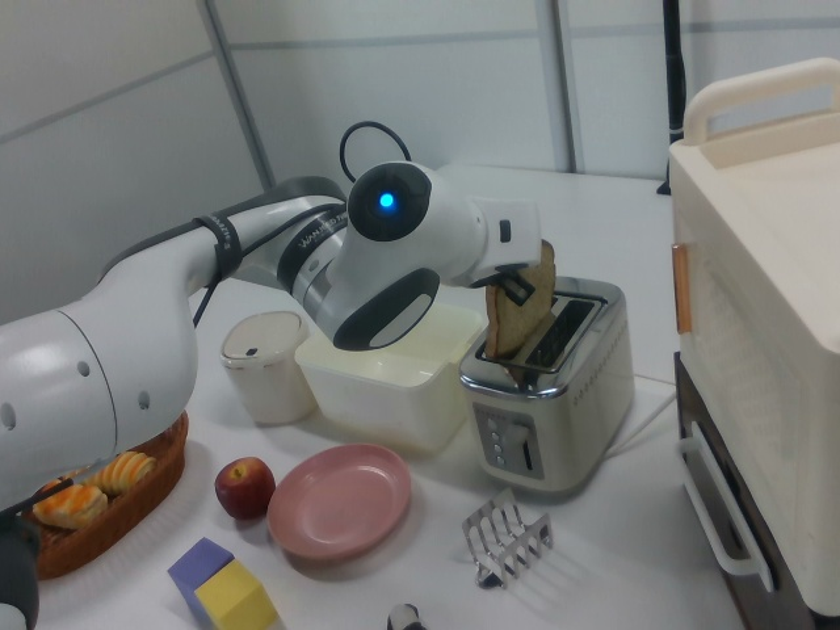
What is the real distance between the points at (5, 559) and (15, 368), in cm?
11.3
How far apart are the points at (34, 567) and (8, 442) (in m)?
0.079
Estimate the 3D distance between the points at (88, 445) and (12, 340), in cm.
8.2
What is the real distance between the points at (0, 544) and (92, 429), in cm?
8.3
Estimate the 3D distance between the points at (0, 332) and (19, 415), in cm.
6.4
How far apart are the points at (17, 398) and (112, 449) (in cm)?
7.6
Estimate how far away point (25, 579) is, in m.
0.476
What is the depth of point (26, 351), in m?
0.498
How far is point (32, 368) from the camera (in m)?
0.493
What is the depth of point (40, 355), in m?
0.499
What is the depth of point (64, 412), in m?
0.497
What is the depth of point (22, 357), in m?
0.494
